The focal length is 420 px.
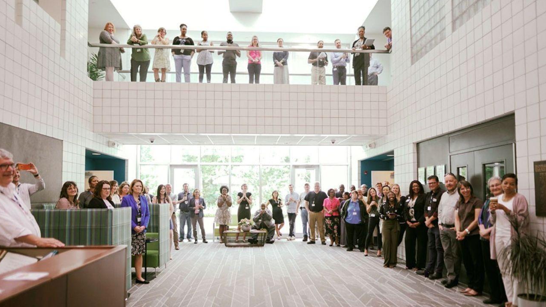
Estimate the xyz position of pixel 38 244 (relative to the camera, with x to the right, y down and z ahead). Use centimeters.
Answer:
(-130, 50, 233)

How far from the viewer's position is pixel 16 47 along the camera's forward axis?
5729 millimetres

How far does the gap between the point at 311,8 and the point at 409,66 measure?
18.3 feet

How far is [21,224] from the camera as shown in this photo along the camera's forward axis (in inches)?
101

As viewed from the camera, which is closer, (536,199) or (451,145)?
(536,199)

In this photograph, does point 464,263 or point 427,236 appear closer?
point 464,263

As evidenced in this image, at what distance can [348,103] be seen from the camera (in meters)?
8.88

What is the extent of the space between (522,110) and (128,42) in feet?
23.8

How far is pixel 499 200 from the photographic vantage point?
4511mm

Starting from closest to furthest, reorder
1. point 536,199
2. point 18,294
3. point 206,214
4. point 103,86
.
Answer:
point 18,294 → point 536,199 → point 103,86 → point 206,214

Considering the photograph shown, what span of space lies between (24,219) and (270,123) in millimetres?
6432

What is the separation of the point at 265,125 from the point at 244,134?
1.81ft

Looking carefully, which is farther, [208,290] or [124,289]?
[208,290]

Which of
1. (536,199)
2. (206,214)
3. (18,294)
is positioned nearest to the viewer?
(18,294)

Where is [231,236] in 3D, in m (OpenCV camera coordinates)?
(-1.05, 2.08, 10.49)

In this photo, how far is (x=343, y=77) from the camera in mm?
8961

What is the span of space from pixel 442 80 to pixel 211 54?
461 centimetres

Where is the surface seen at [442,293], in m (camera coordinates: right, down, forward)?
(2.14, 1.77, 5.31)

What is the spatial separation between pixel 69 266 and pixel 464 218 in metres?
4.91

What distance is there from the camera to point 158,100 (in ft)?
28.2

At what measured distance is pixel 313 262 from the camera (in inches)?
303

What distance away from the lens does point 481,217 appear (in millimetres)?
4921

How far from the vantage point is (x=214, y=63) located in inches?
346
